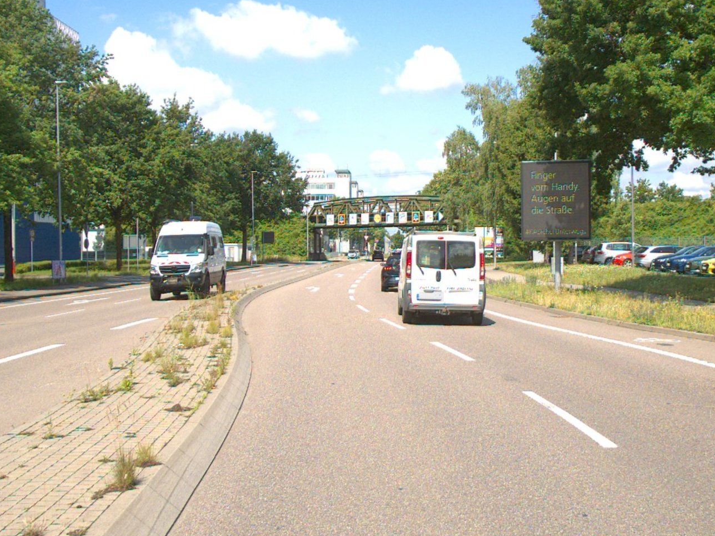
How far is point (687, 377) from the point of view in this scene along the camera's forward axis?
11.6 m

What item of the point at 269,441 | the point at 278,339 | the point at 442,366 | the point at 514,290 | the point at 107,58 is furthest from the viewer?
the point at 107,58

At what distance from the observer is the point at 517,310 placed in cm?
2627

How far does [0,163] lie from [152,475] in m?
39.9

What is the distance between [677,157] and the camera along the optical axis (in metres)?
30.1

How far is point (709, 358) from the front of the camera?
45.8ft

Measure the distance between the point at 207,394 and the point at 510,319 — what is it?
14909 mm

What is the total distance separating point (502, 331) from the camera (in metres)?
19.0

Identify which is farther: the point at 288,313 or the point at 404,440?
the point at 288,313

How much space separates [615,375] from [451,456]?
5.50 meters

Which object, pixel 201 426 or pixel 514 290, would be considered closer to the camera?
pixel 201 426

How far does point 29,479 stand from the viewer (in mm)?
5495

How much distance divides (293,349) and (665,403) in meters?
6.88

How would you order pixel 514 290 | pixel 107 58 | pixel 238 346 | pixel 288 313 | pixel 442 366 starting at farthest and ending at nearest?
pixel 107 58 → pixel 514 290 → pixel 288 313 → pixel 238 346 → pixel 442 366

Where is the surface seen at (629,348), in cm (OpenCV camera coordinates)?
(472, 132, 1545)

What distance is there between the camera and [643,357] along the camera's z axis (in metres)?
13.9

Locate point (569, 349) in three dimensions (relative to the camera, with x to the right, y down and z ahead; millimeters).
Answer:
(3559, 1310, 15032)

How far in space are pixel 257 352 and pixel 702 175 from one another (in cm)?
2031

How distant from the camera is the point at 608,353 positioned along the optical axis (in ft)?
47.6

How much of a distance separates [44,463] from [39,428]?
4.75ft

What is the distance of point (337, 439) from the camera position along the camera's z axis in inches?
298

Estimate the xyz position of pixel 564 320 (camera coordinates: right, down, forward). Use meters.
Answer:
(5.23, 1.26, 22.60)

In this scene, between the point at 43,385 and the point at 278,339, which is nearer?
the point at 43,385
